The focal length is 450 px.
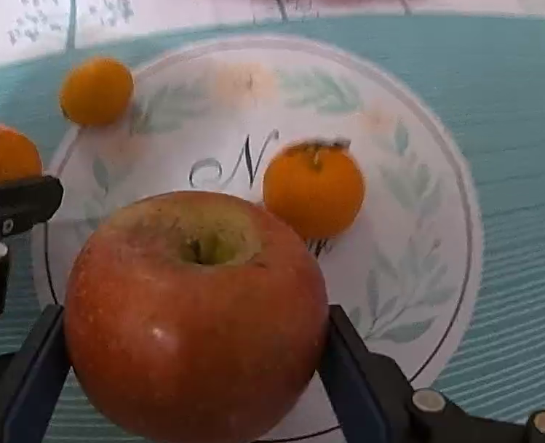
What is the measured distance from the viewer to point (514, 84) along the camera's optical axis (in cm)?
23.1

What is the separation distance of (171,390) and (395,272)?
124mm

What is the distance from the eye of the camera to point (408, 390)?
8.6 cm

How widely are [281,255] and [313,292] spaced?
1.1 centimetres

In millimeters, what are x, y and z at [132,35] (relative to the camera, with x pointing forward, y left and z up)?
(231, 78, 108)

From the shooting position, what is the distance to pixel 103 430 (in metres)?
0.150

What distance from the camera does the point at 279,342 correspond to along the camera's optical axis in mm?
89

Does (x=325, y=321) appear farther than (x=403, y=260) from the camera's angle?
No

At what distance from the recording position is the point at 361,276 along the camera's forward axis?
181 mm

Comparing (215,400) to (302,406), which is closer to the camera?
(215,400)

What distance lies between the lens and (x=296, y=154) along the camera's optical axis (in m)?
0.166

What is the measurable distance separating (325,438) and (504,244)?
118mm

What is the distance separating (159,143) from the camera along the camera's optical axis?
0.662 ft

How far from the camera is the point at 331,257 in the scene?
0.603 feet

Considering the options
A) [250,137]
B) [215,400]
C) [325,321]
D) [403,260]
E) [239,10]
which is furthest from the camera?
[239,10]

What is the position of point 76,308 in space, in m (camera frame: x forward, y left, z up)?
(0.090, 0.043, -0.020)

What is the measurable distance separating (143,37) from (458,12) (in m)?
0.203

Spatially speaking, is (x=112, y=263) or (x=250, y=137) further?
(x=250, y=137)

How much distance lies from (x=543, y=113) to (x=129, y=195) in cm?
23.5

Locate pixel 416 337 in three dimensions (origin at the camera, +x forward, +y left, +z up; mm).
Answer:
(172, -60, -47)

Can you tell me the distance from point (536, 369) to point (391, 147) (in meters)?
0.126

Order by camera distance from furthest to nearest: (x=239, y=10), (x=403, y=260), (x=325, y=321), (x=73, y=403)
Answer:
(x=239, y=10), (x=403, y=260), (x=73, y=403), (x=325, y=321)

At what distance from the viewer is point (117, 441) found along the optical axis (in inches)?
5.86
